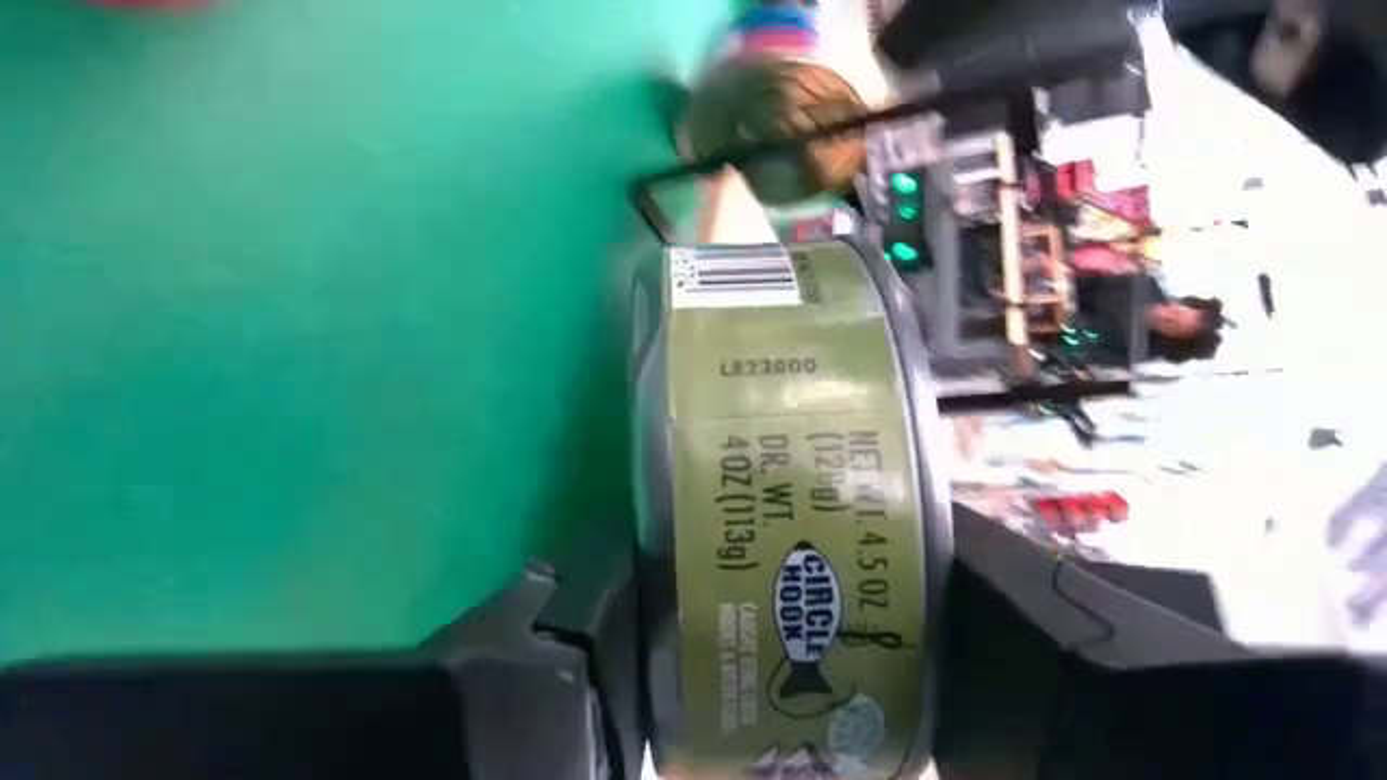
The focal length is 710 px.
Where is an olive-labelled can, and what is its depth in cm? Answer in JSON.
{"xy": [792, 518], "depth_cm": 7.7}
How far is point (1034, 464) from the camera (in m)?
4.049
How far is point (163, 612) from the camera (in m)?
0.129
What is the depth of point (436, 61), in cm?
20.1
